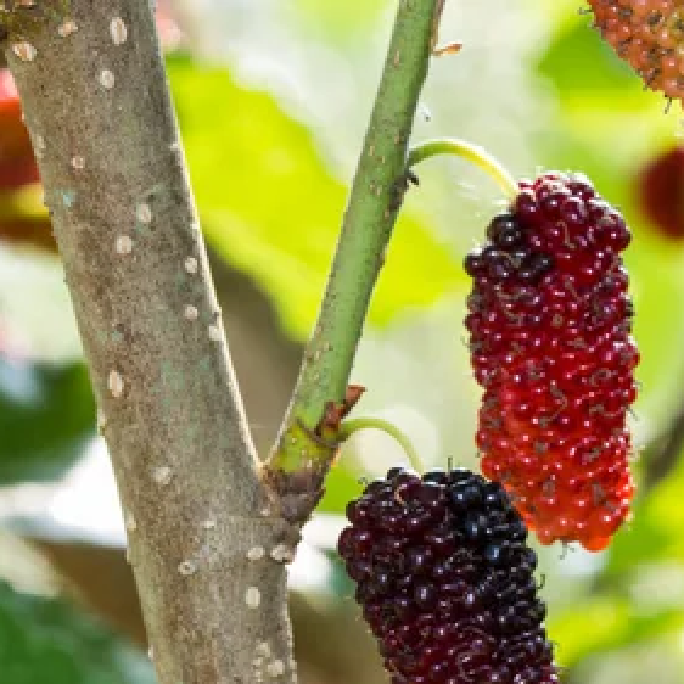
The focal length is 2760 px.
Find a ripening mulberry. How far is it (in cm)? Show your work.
Location: (553, 359)
Edge pixels: (548, 174), (568, 539)
Size in the image = sqrt((568 - 548)^2 + (539 - 174)^2) = 366 px
Real size ≈ 2.8 cm
Distance = focal length * real size / size in the image = 2760 * 2.8 / 366 = 21.1 cm
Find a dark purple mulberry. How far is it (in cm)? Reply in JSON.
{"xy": [461, 631], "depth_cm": 20.0}
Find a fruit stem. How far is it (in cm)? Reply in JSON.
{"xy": [468, 157], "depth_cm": 20.2}
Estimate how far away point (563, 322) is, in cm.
20.6
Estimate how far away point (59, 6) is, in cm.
19.0
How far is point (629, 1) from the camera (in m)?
0.195
